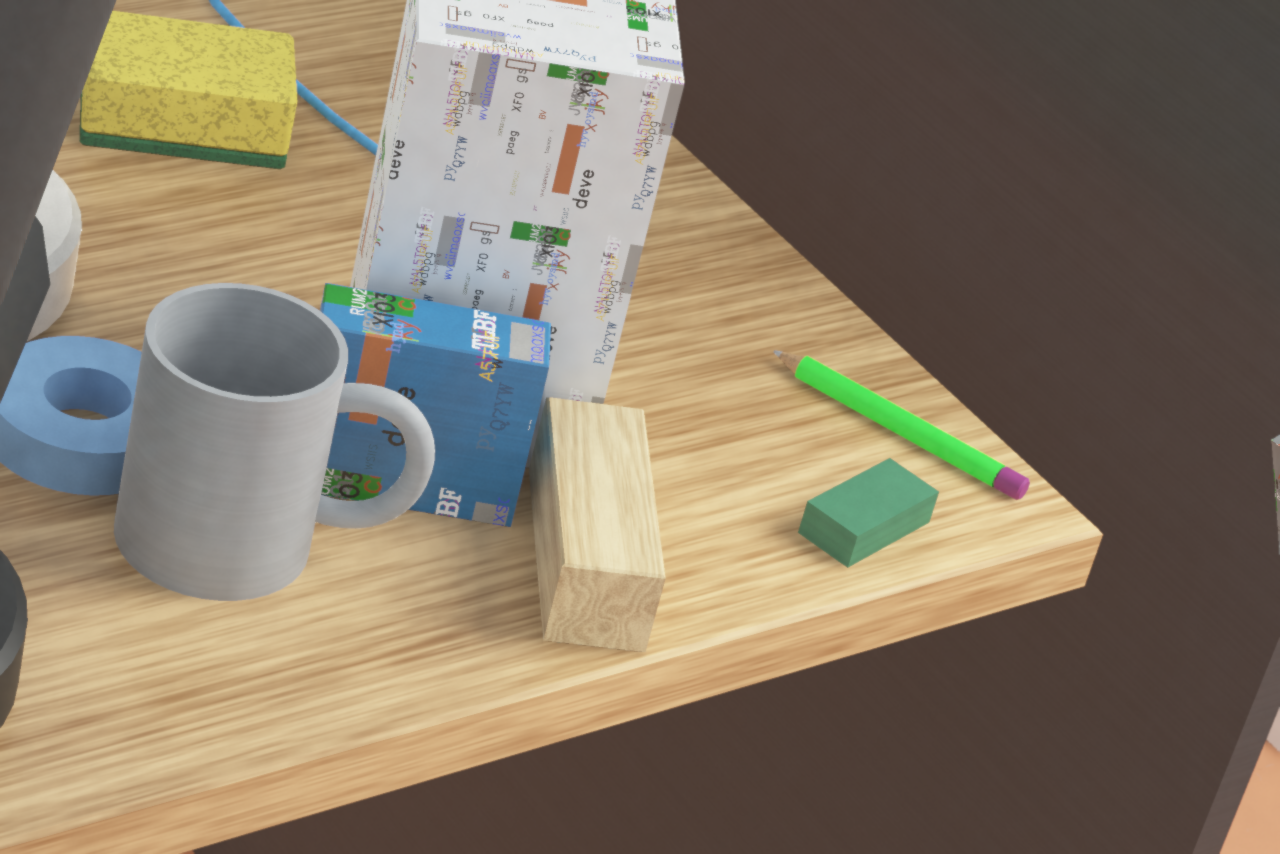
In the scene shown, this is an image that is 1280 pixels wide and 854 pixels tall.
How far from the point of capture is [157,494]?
4.087ft

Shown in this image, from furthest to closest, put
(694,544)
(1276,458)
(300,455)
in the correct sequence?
(694,544) > (300,455) > (1276,458)

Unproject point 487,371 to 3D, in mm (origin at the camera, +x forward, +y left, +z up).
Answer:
(1293, 55, 20)

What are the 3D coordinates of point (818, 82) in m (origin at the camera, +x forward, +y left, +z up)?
(1.703, -0.084, 0.162)

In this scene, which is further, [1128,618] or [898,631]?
[1128,618]

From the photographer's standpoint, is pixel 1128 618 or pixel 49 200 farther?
pixel 1128 618

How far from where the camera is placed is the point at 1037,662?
165.6cm

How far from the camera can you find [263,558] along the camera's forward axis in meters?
1.26

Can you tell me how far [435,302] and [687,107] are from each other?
50.4 centimetres

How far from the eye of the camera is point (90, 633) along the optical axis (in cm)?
123.5

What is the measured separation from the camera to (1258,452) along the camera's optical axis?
4.968ft

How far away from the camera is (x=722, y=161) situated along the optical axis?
177.6 centimetres

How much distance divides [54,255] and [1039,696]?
539 millimetres

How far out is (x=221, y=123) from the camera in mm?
1482

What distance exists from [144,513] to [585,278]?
18.4 centimetres

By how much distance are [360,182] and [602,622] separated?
30.0 centimetres

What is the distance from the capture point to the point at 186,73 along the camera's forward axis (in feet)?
4.85
